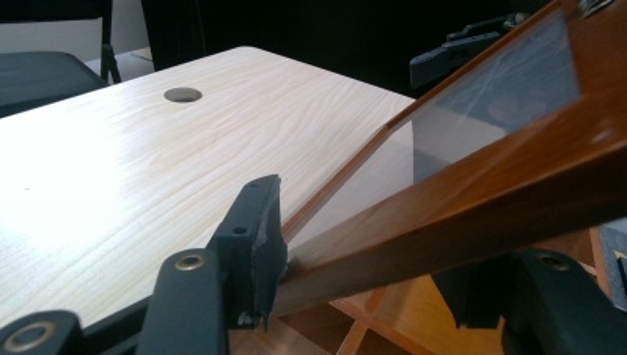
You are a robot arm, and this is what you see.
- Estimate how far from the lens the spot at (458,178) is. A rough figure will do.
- 7 cm
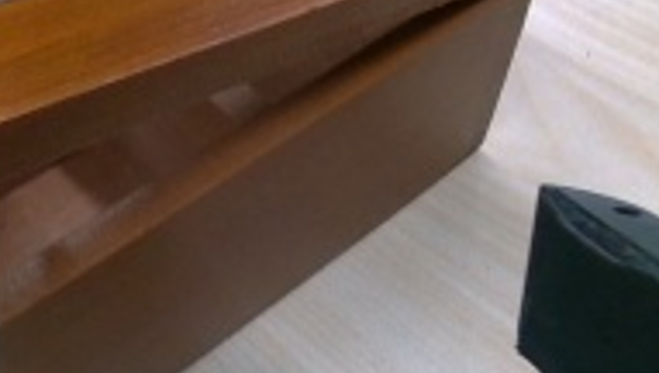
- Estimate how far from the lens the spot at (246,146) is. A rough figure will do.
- 12 cm
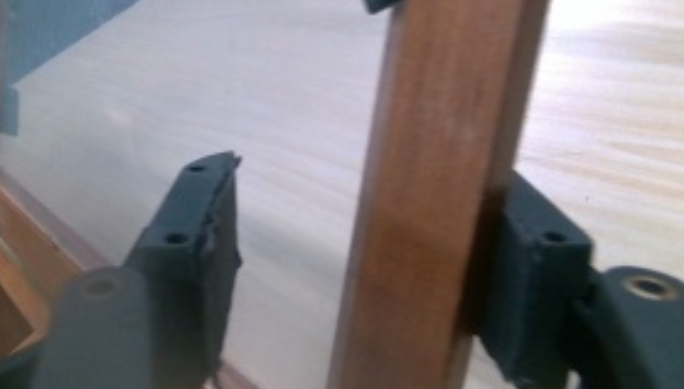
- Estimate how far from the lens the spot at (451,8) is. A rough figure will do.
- 7 cm
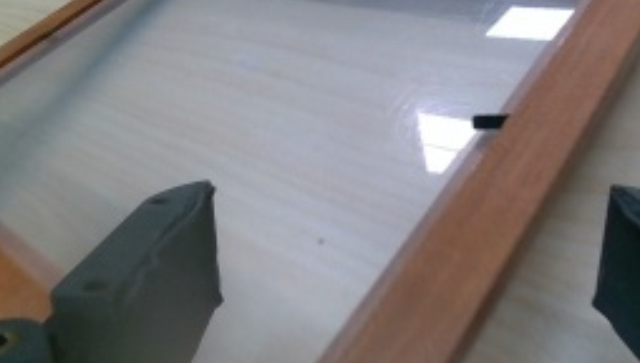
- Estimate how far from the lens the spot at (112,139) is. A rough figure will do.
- 25 cm
